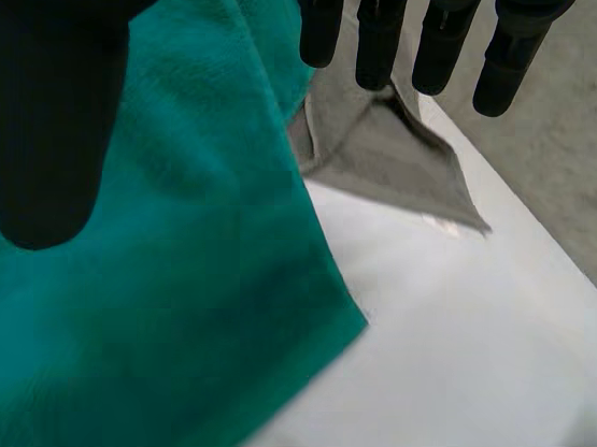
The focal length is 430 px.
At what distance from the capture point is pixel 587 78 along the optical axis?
0.485 meters

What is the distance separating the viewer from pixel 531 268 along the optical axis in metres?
0.461

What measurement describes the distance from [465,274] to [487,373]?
0.093 metres

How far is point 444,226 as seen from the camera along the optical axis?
16.15 inches

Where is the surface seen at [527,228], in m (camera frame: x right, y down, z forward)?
(0.286, 0.006, 0.521)

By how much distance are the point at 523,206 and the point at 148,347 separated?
520 millimetres

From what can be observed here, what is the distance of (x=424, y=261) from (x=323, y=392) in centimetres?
16.5

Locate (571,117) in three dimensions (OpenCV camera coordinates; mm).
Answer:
(333, -129, 506)

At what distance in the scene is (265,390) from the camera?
22.0cm

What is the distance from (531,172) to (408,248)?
307 millimetres

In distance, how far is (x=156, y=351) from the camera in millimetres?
206

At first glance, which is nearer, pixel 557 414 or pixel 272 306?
pixel 272 306

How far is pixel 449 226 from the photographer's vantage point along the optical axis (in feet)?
1.362

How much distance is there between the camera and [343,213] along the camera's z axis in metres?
0.343

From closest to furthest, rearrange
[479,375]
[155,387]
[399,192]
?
[155,387] < [479,375] < [399,192]

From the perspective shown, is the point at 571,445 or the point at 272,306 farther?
the point at 571,445

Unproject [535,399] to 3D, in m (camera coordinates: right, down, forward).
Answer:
(0.186, 0.138, 0.328)

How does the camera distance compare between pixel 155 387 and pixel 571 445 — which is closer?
pixel 155 387

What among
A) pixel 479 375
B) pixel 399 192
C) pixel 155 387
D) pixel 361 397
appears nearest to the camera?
pixel 155 387

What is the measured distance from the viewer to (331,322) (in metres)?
0.260

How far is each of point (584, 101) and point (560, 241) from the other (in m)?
0.177

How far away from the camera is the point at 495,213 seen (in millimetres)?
494

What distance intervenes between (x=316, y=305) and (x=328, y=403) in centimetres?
5.6
